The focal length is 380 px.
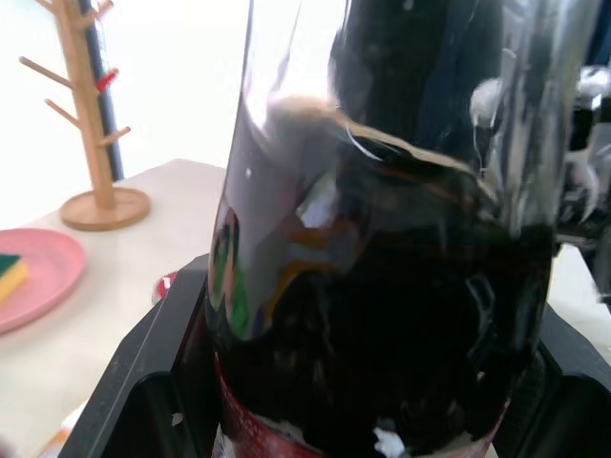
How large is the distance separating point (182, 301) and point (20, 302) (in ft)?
1.39

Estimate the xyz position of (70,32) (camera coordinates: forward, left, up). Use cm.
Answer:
(46.9, 29.3, 25.2)

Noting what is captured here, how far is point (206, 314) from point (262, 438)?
0.02 metres

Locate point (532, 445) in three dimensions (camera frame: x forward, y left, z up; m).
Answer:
(0.062, -0.038, -0.036)

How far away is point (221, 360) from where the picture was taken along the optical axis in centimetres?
6.1

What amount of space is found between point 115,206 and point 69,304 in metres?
0.23

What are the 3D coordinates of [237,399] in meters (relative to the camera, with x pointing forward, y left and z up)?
(0.060, 0.010, -0.027)

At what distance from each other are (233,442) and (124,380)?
0.02 m

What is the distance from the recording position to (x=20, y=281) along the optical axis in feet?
1.36

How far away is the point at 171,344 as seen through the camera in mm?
61

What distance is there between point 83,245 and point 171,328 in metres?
0.53

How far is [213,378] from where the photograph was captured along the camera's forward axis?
0.217ft

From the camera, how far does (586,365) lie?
0.195 feet

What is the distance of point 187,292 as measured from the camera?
0.231 ft

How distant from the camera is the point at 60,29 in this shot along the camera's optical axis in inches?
18.44

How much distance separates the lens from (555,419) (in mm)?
60

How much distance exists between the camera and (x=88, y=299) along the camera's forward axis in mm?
416
